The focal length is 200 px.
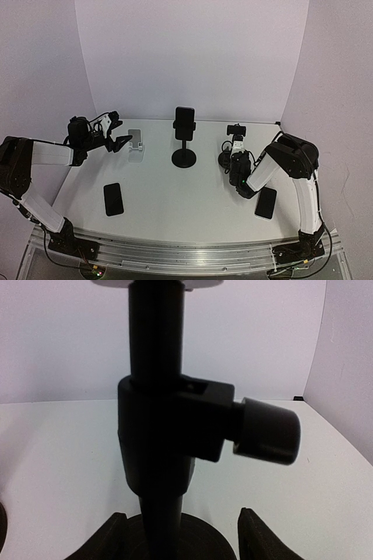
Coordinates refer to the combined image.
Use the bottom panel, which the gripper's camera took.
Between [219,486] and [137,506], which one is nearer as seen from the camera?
[137,506]

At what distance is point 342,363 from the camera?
32.4 cm

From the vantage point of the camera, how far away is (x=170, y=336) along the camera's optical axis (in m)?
0.040

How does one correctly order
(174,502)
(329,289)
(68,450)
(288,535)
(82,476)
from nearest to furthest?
1. (174,502)
2. (288,535)
3. (82,476)
4. (68,450)
5. (329,289)

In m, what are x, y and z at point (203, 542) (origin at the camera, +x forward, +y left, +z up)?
(0.134, -0.016, -0.093)

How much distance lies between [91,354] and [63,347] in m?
0.066

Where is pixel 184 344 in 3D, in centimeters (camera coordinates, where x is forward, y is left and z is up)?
(37.5, -0.4, 14.9)

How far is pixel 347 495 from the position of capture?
186 mm

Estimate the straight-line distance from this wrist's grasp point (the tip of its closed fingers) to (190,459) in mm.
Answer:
57

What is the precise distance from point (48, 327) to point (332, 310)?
0.616 metres

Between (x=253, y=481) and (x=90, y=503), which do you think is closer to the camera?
(x=90, y=503)

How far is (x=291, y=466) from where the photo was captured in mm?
237

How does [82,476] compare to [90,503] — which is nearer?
[90,503]

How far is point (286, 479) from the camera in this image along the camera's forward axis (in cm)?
21.6

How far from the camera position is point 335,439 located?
0.965 feet

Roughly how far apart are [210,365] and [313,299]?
30.5 cm

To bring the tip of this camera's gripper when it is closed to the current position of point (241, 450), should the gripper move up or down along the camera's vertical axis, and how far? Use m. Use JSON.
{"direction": "up", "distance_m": 0.046}

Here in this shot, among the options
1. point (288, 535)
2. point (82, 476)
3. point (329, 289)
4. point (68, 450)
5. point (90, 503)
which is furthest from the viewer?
point (329, 289)

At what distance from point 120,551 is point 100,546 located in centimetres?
2.7

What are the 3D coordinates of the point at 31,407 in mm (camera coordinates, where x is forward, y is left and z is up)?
(334, 312, 27)

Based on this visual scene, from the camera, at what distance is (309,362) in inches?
16.60

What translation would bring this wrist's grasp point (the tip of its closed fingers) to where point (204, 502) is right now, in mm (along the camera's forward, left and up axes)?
(96, -23, -30)

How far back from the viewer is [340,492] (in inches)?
7.46

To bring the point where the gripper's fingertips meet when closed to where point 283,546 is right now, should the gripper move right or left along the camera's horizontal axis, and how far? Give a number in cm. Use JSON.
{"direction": "right", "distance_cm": 3.9}

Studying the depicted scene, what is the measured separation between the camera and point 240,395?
17.74 inches

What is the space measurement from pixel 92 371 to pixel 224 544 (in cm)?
38.1

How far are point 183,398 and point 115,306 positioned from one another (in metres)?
0.366
